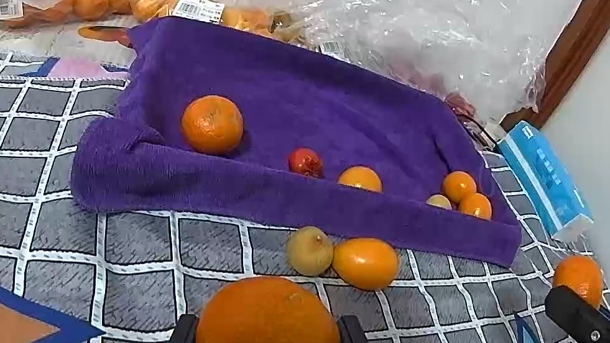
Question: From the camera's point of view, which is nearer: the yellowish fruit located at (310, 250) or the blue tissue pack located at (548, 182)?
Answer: the yellowish fruit

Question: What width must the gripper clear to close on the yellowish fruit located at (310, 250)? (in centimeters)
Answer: 2.7 cm

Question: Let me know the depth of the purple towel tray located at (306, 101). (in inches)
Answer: 13.9 in

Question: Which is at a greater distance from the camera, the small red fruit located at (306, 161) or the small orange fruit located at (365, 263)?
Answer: the small red fruit

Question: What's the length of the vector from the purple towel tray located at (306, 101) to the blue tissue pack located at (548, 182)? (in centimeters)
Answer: 32.0 cm

